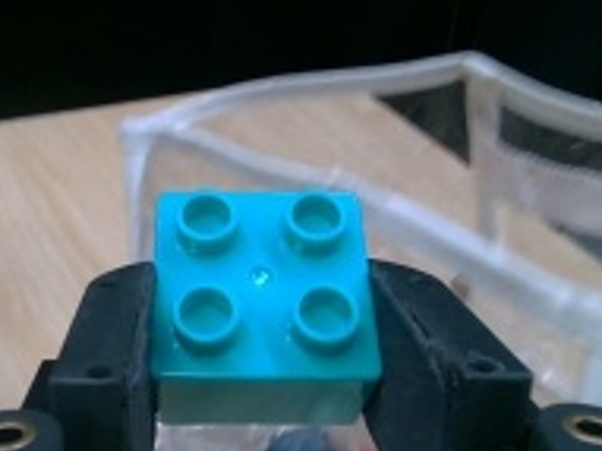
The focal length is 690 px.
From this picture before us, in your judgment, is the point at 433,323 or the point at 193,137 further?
the point at 193,137

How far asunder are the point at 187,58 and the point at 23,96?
38.8 cm

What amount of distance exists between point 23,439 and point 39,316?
1.119 feet

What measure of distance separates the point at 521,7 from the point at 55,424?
5.572ft

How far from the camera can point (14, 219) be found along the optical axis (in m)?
0.44

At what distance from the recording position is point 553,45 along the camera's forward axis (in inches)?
63.08

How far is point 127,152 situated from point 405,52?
156.5cm

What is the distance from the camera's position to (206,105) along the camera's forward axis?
0.32m

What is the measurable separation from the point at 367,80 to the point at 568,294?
17.2cm

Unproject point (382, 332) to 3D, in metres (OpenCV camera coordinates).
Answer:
(0.011, 0.014, 0.093)

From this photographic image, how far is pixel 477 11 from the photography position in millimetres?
1654

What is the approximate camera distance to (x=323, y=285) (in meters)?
0.09

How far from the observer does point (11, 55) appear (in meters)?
1.40

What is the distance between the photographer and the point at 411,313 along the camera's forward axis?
3.41 inches

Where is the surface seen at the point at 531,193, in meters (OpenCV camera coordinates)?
(0.099, -0.013, 0.319)

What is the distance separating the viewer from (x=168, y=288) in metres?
0.10

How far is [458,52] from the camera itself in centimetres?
168.3

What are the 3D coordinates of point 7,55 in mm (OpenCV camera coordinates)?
(-617, -360, 1394)

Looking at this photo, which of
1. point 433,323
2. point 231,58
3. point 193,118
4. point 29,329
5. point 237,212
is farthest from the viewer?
point 231,58

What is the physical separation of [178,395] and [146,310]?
0.051ft

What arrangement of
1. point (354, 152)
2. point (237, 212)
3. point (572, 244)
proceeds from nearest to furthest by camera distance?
point (237, 212), point (572, 244), point (354, 152)

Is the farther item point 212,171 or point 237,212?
point 212,171

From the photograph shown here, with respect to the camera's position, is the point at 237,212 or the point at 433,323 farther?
the point at 237,212
